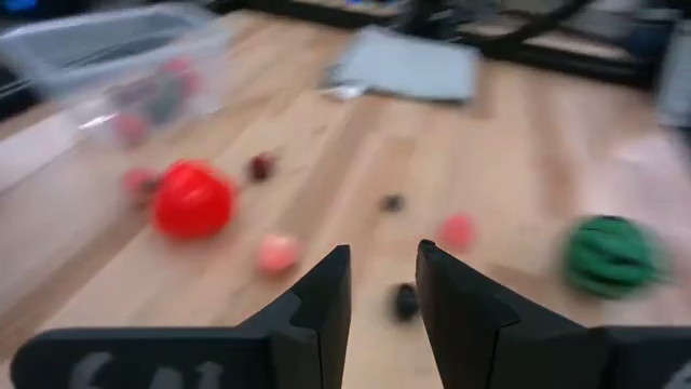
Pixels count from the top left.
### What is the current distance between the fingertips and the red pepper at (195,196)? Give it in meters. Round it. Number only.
0.18

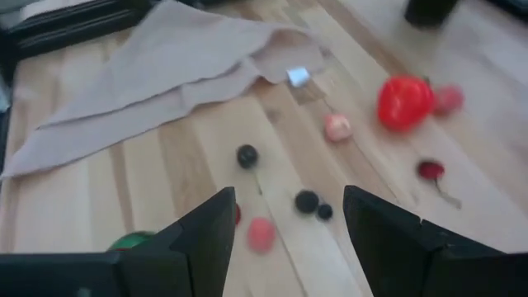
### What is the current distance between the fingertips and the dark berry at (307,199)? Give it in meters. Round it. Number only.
0.16

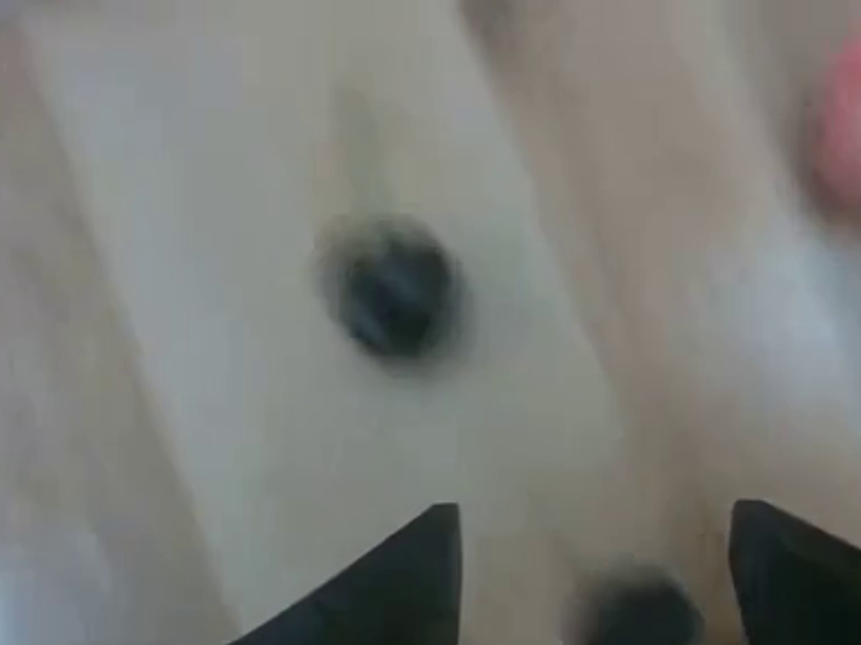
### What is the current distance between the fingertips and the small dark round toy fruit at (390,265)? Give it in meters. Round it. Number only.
0.06

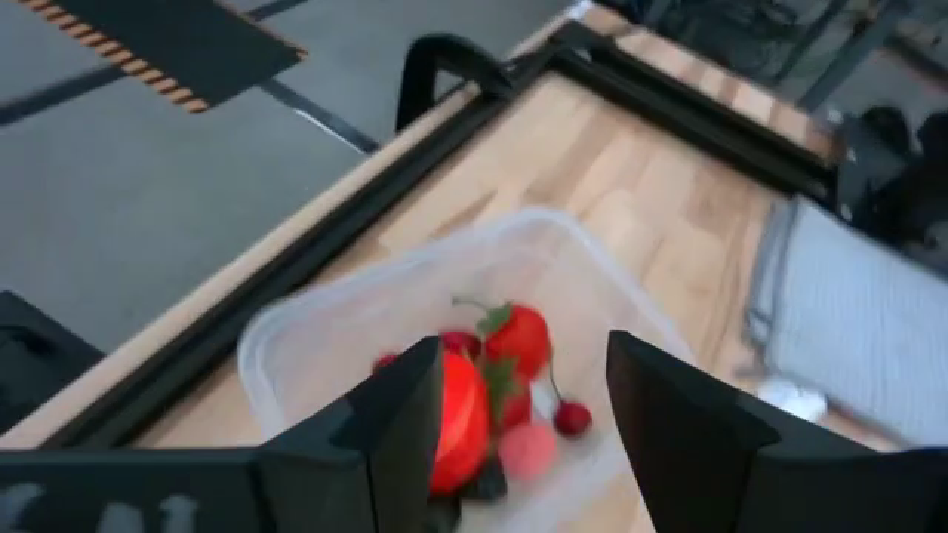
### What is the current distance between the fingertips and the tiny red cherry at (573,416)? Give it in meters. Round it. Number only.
0.17

